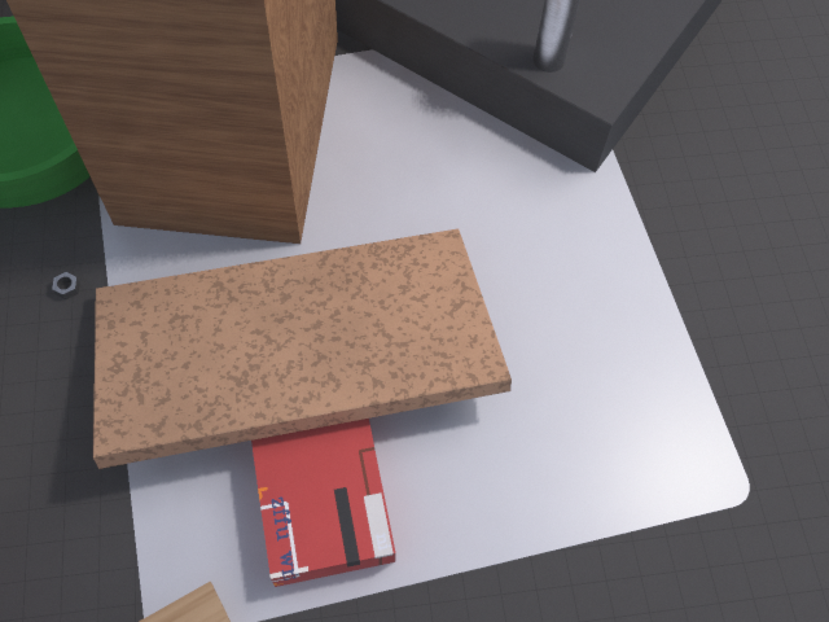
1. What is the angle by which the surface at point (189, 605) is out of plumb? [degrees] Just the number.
90
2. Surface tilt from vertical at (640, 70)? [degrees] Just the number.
89
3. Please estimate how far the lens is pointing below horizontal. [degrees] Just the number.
63
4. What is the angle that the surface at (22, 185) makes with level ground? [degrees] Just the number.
85
